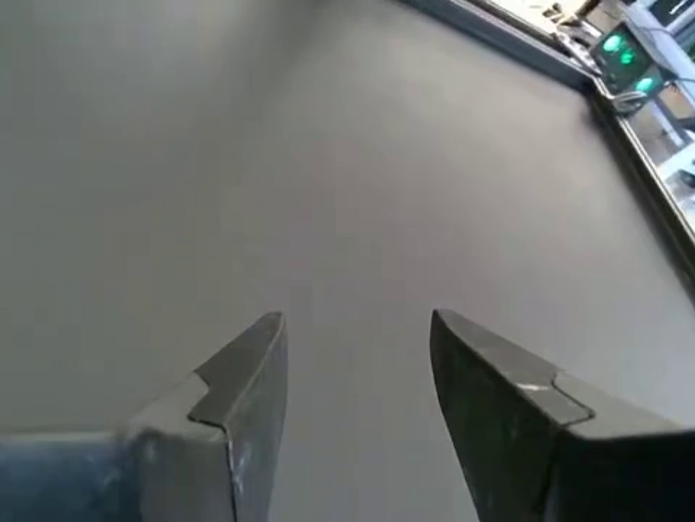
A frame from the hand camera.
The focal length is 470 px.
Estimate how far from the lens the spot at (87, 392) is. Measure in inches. Looks like 6.3 in.
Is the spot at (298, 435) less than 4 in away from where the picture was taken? no
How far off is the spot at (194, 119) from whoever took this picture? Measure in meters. Looks like 0.257 m.
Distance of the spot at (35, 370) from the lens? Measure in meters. Roughly 0.156 m.
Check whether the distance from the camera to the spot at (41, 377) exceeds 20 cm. no
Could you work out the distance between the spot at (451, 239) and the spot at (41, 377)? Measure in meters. Straight line: 0.240 m.
